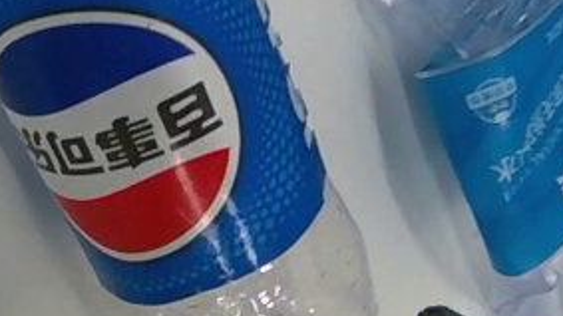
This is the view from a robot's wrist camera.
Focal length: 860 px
The z-distance from the camera to the blue label at (x=118, y=16) is 14 centimetres.
The z-distance from the camera to the round logo at (x=112, y=86) is 15 centimetres.
Edge to edge, the round logo at (x=112, y=86) spans 4 centimetres.
